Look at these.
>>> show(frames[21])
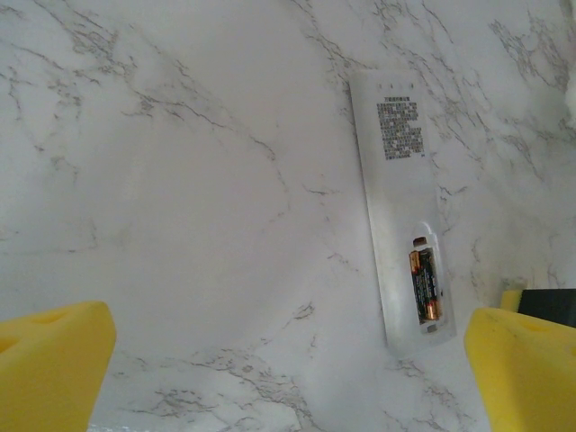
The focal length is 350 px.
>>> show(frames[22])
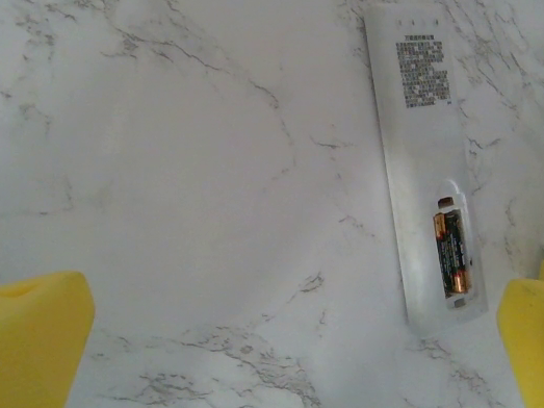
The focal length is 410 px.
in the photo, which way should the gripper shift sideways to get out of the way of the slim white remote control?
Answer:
left
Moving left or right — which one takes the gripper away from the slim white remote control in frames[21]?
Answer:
left
